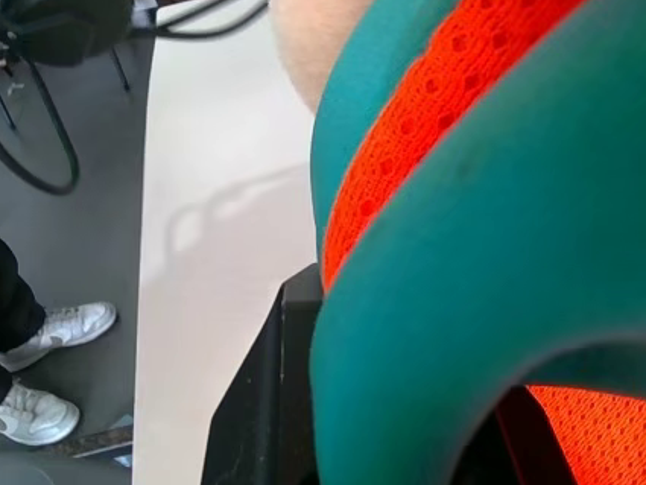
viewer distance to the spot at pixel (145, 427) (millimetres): 298
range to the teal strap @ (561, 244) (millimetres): 51
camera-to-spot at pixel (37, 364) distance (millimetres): 1127
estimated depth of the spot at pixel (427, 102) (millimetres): 61
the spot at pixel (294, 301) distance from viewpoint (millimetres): 79
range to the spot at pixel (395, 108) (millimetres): 63
